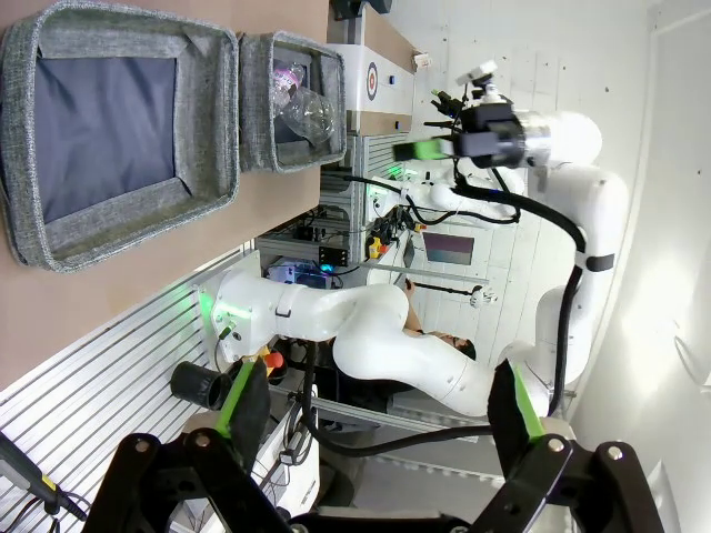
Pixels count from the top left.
The camera sees pixel column 242, row 146 at a depth of 0.6 m.
The camera sees pixel column 584, row 413 at a depth of 3.1 m.
The camera sees pixel column 517, row 294 at a depth of 3.4 m.
